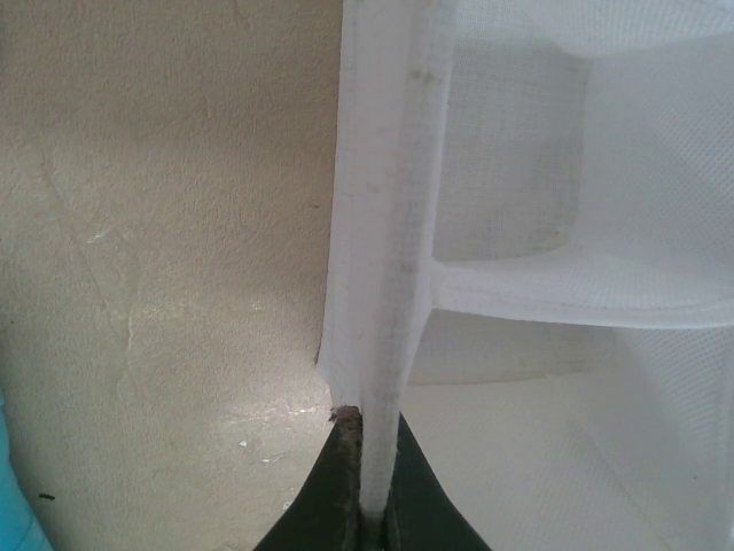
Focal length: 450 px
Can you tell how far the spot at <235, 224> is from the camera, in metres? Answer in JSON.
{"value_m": 0.145}
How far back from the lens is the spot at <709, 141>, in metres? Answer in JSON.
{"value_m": 0.136}
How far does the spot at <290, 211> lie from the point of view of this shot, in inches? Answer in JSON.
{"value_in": 5.8}
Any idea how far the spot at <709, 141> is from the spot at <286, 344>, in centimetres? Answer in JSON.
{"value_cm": 15.2}
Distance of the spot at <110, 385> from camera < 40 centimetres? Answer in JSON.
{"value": true}
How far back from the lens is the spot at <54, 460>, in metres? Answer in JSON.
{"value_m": 0.157}
